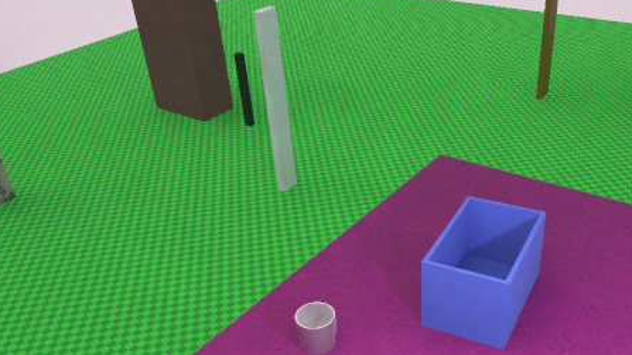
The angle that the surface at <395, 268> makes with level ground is 0°.
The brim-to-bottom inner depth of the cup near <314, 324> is 4.5 centimeters.
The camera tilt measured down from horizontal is 29°.
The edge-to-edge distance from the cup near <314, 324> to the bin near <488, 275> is 12.1 centimeters.
